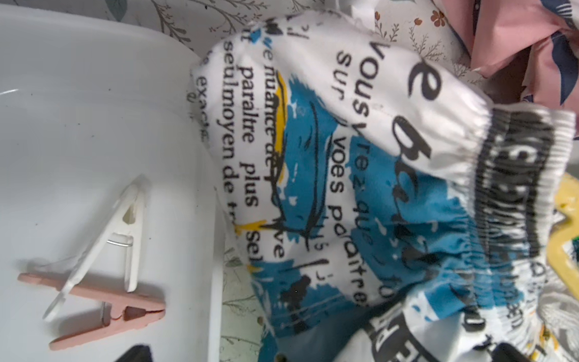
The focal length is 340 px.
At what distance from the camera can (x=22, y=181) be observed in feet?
0.717

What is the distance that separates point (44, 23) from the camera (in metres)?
0.175

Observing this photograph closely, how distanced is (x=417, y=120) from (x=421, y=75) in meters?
0.014

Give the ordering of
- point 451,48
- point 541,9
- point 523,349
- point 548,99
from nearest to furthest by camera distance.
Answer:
point 523,349 → point 541,9 → point 548,99 → point 451,48

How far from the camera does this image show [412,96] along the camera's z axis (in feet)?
0.370

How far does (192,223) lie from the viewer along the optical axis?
0.236m

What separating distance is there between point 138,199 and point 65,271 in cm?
5.6

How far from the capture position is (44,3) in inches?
9.28

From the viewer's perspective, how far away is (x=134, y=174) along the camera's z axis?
0.763 feet

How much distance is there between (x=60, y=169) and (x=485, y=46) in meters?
0.307

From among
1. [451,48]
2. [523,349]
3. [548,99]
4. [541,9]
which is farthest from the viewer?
[451,48]

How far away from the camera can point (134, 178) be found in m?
0.232

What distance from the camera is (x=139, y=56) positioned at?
0.195m

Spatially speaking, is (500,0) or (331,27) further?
(500,0)

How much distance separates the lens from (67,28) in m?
0.178

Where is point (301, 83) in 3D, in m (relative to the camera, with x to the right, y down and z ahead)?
(0.005, -0.037, 0.137)

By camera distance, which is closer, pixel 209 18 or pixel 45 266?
pixel 45 266

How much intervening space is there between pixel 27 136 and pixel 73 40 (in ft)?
0.236

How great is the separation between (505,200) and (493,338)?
4.7 centimetres

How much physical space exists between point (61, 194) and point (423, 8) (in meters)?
0.314

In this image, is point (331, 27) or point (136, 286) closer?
point (331, 27)

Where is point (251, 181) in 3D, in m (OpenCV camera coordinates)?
(-0.015, 0.000, 0.147)

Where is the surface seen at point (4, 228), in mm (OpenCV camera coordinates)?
(-162, 25, 214)
